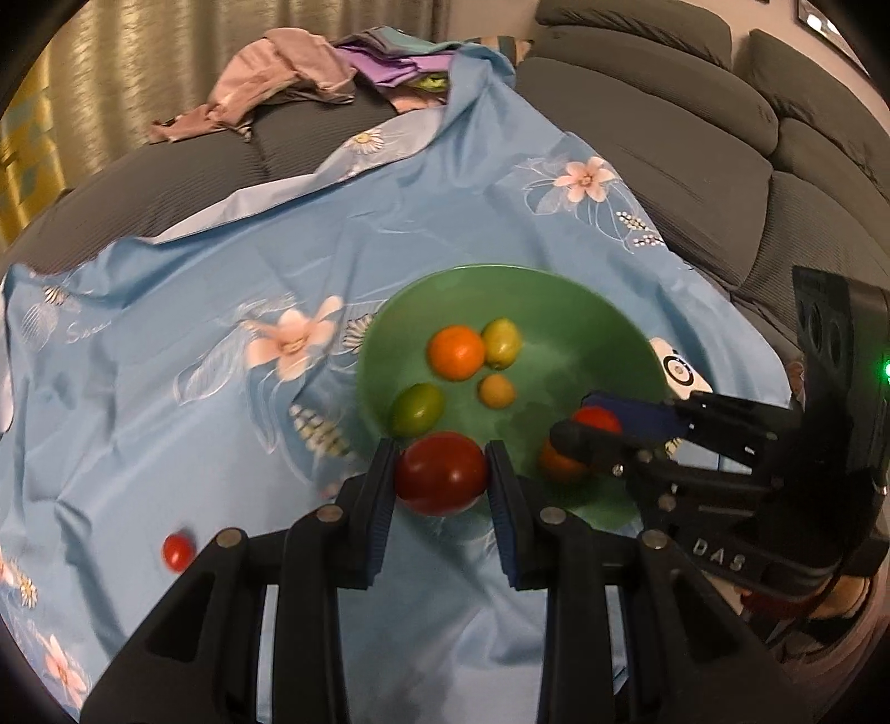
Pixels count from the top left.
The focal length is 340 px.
Which direction, right or left, would the yellow fruit seen at (x=502, y=338) need to go to end up on the other side of the red cherry tomato seen at (x=181, y=551) as seen by the camera?
Options: right | left
left
Switching sharp focus from the yellow fruit seen at (x=502, y=338) to the red cherry tomato seen at (x=181, y=551), should the focus distance move nearer or farther?
Options: farther | nearer
nearer
Suppose a radar at the camera lens pinged once. Would the echo off the red cherry tomato seen at (x=181, y=551) arrive after the echo off the yellow fruit seen at (x=502, y=338)?
Options: no | yes
no
Explaining to a person looking back at the camera: is the red cherry tomato seen at (x=181, y=551) on their right or left relative to the yellow fruit seen at (x=502, y=338)?
Options: left | right
right
